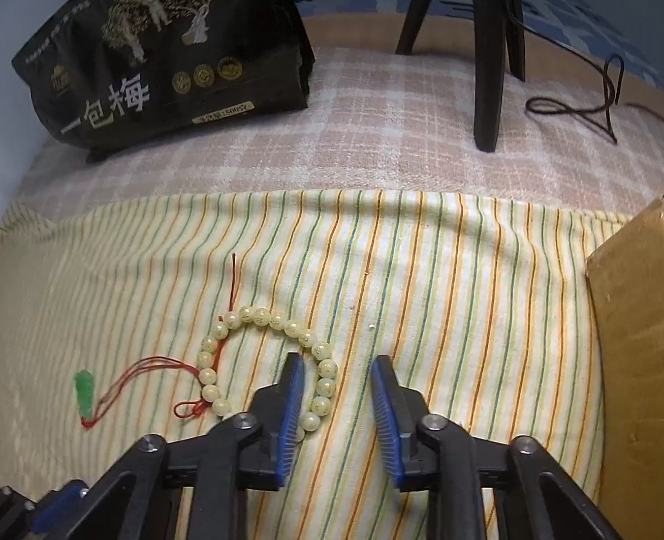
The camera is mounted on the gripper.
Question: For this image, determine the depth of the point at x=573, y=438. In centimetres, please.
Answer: 8.8 centimetres

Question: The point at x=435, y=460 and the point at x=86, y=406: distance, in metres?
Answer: 0.184 metres

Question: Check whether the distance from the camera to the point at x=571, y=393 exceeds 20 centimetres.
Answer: No

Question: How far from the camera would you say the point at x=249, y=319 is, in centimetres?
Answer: 13.2 centimetres

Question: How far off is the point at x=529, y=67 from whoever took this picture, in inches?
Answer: 7.6 inches

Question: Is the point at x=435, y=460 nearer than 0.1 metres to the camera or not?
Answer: Yes

